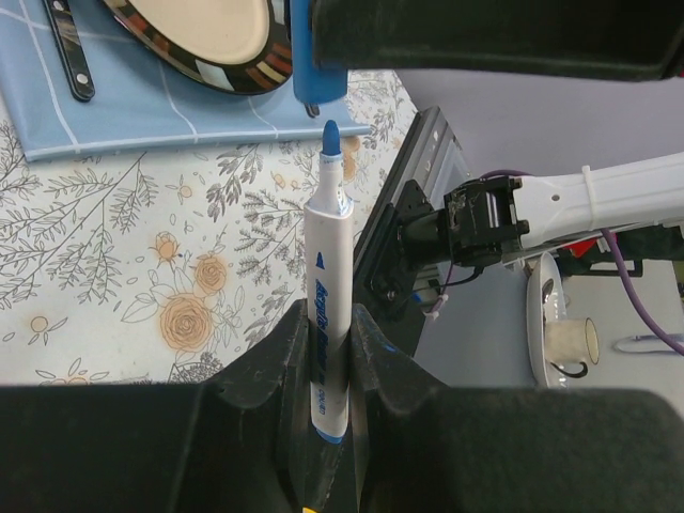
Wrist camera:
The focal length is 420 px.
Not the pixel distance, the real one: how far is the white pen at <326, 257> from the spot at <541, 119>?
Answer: 67.2cm
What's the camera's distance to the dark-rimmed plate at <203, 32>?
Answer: 34.2cm
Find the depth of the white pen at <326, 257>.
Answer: 10.4cm
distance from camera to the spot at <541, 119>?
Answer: 64.9cm
